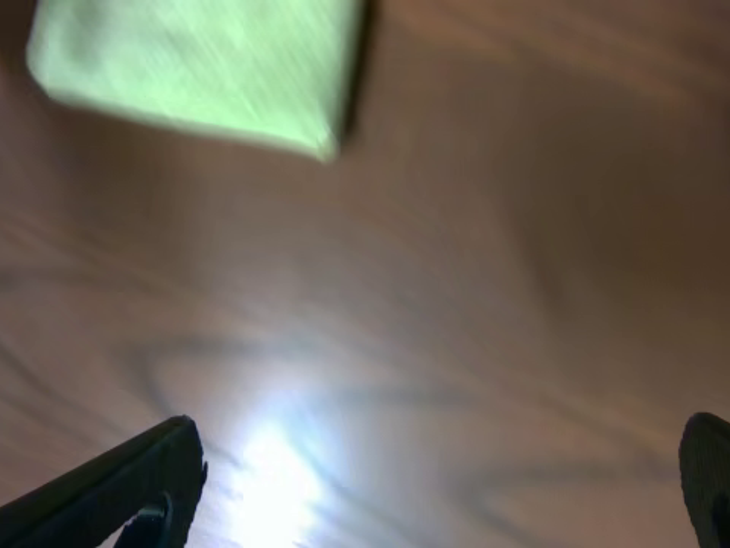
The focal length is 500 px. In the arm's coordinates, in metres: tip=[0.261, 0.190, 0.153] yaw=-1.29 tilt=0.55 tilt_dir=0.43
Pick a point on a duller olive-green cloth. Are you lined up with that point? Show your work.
Duller olive-green cloth: at (216, 67)
Where the gripper would land: (462, 375)
Offset right in the image ≈ -0.118 m
Offset up in the image ≈ 0.147 m
Image right, in the arm's axes = (cos(yaw), sin(yaw)) = (cos(-1.29), sin(-1.29)) = (0.277, -0.961)
Image up, in the arm's axes = (-sin(yaw), cos(yaw)) = (0.961, 0.277)
Move = offset right × image right + offset up × image up = -0.118 × (0.277, -0.961) + 0.147 × (0.961, 0.277) = (0.109, 0.154) m
Target = tip + move = (0.261, 0.190) + (0.109, 0.154) = (0.370, 0.344) m
Length of the move = √(0.109² + 0.154²) = 0.189 m
Lined up (within 0.02 m)? 0.189 ≥ 0.02, so no
